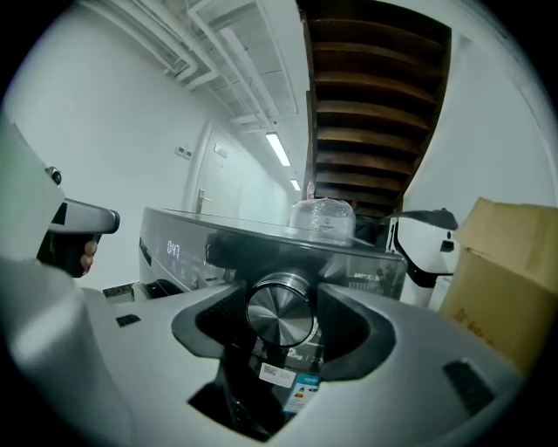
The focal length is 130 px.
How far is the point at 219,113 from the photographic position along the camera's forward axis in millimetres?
1487

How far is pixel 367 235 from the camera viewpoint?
1.457 metres

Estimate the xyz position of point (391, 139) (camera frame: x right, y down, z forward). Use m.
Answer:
(1.135, -0.833, 0.963)

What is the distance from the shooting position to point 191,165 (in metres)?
1.331

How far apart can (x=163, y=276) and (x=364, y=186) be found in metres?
1.904

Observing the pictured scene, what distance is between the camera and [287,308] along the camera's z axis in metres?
0.085

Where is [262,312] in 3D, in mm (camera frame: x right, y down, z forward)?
(-13, 69, 89)

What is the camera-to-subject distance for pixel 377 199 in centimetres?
159.9

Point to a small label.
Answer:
(279, 376)

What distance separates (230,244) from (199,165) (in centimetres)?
177.6

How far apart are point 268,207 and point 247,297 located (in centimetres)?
351.9

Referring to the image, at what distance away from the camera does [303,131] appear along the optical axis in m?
2.052

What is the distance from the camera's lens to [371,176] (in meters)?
1.419

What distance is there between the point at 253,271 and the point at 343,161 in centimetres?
158.5

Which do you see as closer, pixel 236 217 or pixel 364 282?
pixel 364 282

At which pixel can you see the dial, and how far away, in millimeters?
[281,317], 85 millimeters

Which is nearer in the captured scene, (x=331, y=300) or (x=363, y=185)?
(x=331, y=300)

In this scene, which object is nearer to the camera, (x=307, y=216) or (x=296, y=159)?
(x=307, y=216)

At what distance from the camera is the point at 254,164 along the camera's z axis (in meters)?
2.622
